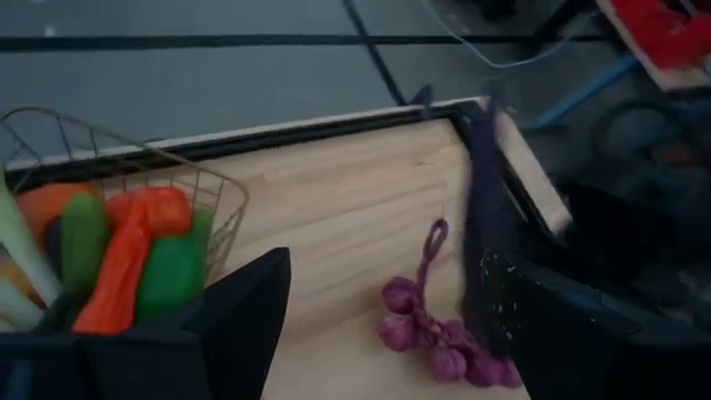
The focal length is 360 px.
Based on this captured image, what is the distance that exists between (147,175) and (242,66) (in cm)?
131.5

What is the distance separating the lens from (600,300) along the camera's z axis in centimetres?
7.2

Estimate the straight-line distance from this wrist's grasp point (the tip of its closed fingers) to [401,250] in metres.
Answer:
0.463

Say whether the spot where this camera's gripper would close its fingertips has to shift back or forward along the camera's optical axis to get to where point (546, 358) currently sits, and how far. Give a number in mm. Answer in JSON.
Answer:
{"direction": "back", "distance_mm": 32}

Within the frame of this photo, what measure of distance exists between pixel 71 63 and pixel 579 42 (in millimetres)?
3581

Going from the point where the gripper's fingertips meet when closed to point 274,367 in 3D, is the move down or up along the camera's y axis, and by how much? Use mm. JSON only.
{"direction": "down", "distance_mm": 175}

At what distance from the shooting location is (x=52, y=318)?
26.6 centimetres

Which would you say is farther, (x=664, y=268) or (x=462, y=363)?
(x=462, y=363)

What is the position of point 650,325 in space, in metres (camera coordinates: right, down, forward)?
(0.051, 0.021, 0.062)

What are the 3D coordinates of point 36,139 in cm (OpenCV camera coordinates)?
(-98.1, -19.5, 108.5)

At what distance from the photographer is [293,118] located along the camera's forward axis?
1.611 m

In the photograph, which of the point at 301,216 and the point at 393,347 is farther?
the point at 301,216

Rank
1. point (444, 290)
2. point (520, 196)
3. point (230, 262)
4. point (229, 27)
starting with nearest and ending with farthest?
point (230, 262) → point (444, 290) → point (520, 196) → point (229, 27)

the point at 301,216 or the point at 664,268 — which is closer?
the point at 664,268

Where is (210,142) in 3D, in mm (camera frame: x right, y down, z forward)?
(-200, -82, 488)

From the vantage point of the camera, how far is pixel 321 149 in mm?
580

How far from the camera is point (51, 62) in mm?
1249

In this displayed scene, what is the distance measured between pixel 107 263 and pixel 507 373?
0.472 metres

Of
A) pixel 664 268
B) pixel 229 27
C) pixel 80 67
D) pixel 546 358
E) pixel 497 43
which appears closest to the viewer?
pixel 546 358

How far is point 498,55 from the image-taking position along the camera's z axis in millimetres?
2633

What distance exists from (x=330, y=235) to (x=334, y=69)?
151.6 cm

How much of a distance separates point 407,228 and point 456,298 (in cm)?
13.5

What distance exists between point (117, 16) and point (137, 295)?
5.313 ft

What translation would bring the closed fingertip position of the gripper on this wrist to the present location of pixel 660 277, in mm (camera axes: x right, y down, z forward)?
(176, 26, 109)

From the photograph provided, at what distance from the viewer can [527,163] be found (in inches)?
30.65

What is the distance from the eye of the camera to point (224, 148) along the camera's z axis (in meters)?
0.496

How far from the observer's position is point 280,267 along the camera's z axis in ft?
0.304
